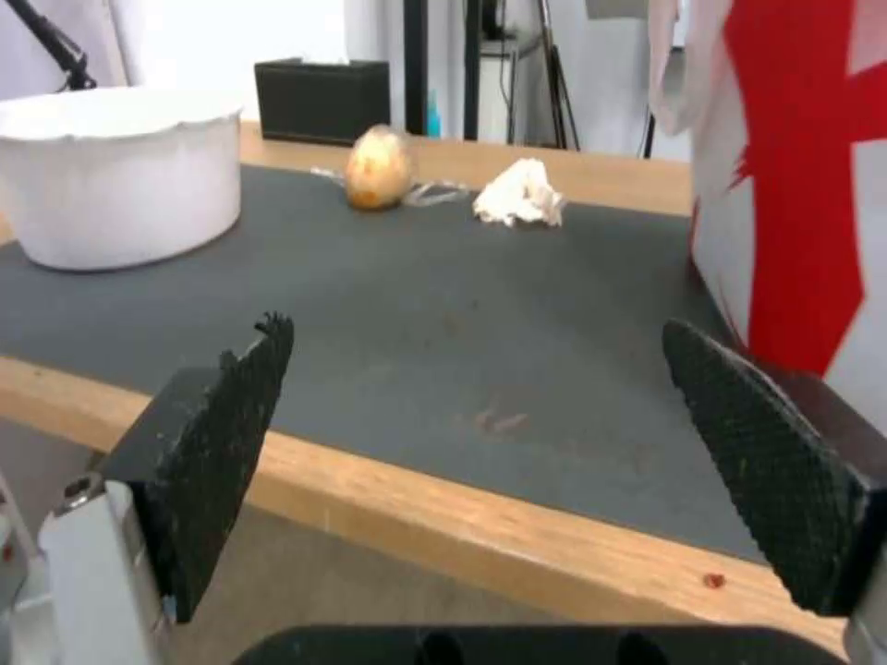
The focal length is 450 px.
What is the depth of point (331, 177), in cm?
62.2
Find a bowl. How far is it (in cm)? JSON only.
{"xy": [112, 175], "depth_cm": 36.2}
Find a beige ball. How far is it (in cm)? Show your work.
Location: (376, 167)
Opposite edges: (345, 167), (412, 167)
Size in pixels = 412 - 345 = 67 px
Actual size ~ 7.8 cm
Distance from the camera = focal length * actual size / size in pixels = 450 * 7.8 / 67 = 52.4 cm
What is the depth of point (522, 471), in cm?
24.4
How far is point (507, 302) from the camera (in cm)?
37.1
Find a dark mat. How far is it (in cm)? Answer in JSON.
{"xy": [415, 305], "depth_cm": 36.4}
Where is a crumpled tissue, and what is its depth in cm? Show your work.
Location: (520, 193)
Opposite edges: (479, 193), (557, 191)
Size in pixels = sqrt((557 - 479)**2 + (193 - 191)**2) = 78 px
Actual size ~ 8.7 cm
Distance from the camera = focal length * actual size / size in pixels = 450 * 8.7 / 78 = 50.2 cm
